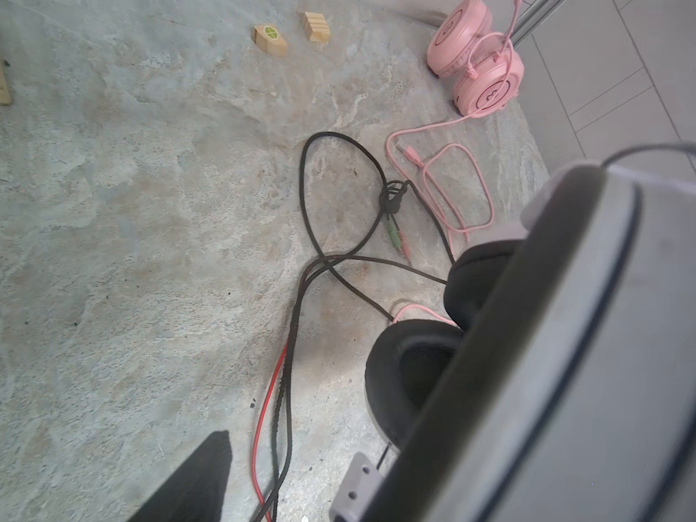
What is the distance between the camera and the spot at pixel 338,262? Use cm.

33.0 cm

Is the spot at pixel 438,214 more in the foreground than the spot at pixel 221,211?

no

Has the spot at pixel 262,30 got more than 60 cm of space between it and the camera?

no

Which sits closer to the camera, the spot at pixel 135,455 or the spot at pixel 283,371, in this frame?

the spot at pixel 135,455

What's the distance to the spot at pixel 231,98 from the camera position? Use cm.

32.0 cm

